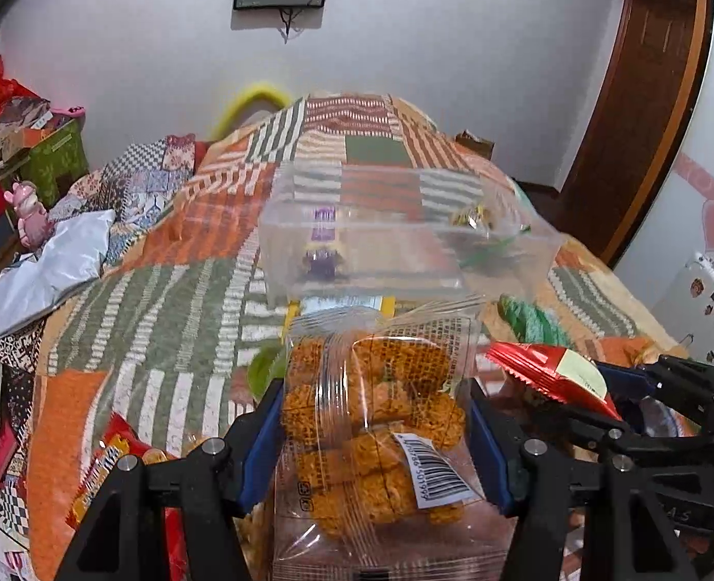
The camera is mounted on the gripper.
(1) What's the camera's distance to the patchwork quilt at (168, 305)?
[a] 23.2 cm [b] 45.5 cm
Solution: [a] 23.2 cm
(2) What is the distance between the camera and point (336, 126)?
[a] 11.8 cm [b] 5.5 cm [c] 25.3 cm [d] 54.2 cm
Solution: [d] 54.2 cm
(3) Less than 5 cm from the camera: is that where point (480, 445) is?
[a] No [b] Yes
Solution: [a] No
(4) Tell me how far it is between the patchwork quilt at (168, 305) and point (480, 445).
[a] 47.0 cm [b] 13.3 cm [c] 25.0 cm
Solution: [c] 25.0 cm
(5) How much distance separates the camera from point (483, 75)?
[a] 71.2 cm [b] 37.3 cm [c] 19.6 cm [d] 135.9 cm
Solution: [d] 135.9 cm
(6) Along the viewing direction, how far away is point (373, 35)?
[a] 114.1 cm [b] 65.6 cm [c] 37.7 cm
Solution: [a] 114.1 cm
